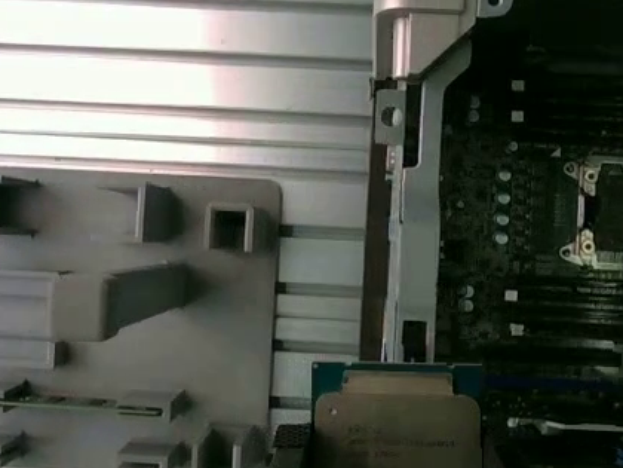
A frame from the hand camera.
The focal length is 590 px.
shallower of pixel (322,373) and pixel (100,357)	pixel (322,373)
pixel (9,241) depth value (cm)	43
pixel (266,204) observed depth (cm)	41
pixel (318,37) camera distance (cm)	41
depth to pixel (410,391) (cm)	15
3D distance between pixel (322,373) and pixel (318,37) (cm)	31
